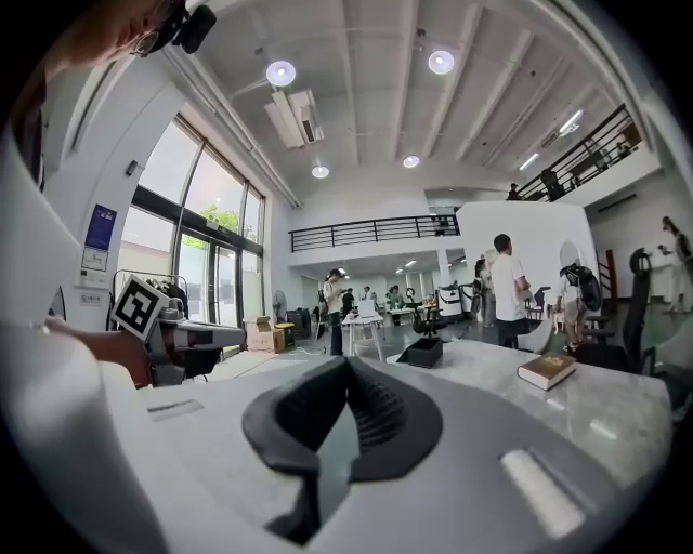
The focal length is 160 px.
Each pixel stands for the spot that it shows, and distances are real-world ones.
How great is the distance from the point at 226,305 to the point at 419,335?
14.780 ft

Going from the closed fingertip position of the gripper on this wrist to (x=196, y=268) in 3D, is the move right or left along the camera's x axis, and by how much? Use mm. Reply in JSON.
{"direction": "left", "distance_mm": 2771}

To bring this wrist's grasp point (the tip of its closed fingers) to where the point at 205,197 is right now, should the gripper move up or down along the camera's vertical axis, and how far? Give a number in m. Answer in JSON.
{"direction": "up", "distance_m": 1.659}

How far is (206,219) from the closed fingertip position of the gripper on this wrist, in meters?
3.79

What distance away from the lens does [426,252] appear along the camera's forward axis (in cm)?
535.8

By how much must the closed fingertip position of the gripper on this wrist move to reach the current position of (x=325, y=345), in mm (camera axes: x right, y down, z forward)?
(-506, 1597, 3534)

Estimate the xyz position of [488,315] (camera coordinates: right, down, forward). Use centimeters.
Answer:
(345.2, 97.6, 319.3)

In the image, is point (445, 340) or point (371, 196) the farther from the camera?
point (371, 196)

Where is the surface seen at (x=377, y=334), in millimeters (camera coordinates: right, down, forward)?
(444, 879, 2313)

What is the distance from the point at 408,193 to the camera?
18.557 ft

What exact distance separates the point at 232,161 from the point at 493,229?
691.0cm

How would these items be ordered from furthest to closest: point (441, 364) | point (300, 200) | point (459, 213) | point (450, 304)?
point (300, 200), point (459, 213), point (450, 304), point (441, 364)

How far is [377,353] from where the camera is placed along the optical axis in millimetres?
2942

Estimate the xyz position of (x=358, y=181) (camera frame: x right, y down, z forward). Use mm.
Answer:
(456, -3683, 5854)

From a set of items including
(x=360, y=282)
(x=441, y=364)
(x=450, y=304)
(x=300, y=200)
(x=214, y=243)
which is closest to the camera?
(x=441, y=364)

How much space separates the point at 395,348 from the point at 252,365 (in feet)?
9.08

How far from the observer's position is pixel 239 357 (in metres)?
2.90

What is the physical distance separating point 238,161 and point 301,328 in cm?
474.0

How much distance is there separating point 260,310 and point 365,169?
20.799ft

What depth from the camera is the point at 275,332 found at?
337.5 centimetres

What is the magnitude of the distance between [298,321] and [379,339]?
297.4 centimetres

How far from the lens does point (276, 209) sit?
500.0 centimetres

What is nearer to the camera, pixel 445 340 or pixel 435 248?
pixel 445 340

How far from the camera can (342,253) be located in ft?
17.95

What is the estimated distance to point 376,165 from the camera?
5.83 meters

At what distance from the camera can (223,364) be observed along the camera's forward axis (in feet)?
8.05

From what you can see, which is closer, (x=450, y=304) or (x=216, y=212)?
(x=216, y=212)
